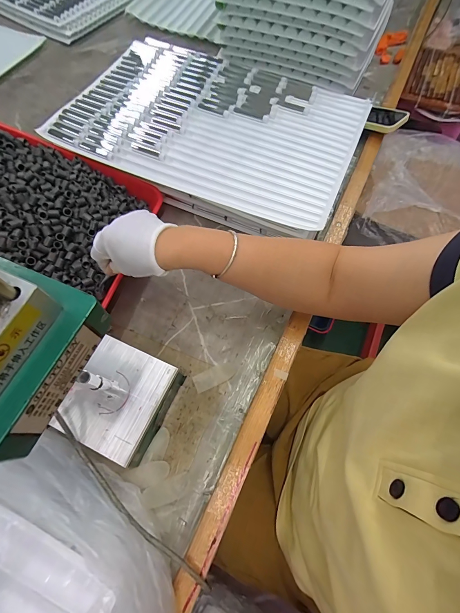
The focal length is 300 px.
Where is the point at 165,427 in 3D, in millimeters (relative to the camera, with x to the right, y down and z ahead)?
(-83, 156, 382)

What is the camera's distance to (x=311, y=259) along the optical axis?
34.4 cm

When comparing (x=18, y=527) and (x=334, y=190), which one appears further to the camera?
(x=334, y=190)

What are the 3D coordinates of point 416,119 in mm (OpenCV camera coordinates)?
(651, -652, 1034)

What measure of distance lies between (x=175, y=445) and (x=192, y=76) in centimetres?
64.3

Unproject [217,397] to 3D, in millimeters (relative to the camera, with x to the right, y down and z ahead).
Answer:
(-16, 124, 403)

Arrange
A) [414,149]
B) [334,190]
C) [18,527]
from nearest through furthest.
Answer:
[18,527]
[334,190]
[414,149]

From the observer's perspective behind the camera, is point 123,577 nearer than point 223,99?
Yes

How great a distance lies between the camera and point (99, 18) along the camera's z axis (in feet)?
2.542

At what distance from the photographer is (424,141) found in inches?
35.21

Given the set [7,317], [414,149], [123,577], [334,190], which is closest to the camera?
[7,317]

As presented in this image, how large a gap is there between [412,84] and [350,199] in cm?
88.0

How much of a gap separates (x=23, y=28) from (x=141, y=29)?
307 millimetres

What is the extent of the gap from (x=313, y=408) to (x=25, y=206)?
519 mm

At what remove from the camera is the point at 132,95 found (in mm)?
535

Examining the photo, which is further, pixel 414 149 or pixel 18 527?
pixel 414 149

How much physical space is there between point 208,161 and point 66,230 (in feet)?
0.809

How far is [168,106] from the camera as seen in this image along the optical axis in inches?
20.81

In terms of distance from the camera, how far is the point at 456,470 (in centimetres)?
17.6

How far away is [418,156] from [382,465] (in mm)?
982

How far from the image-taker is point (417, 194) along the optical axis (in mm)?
822

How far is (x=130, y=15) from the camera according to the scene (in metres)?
0.772

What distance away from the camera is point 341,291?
339 mm
